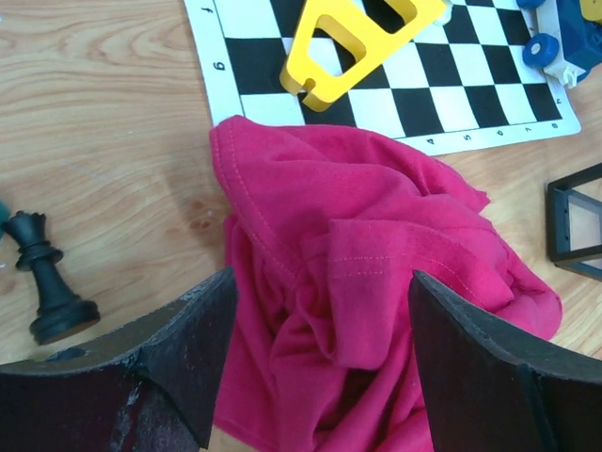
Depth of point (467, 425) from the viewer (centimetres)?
About 8.7 centimetres.
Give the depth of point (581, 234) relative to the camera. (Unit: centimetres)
About 32.6 centimetres.
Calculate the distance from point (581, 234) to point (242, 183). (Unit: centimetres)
About 30.2 centimetres.
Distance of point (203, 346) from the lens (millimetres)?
About 109 millimetres.
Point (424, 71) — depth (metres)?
About 0.302 metres.
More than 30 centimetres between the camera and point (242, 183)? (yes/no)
No.
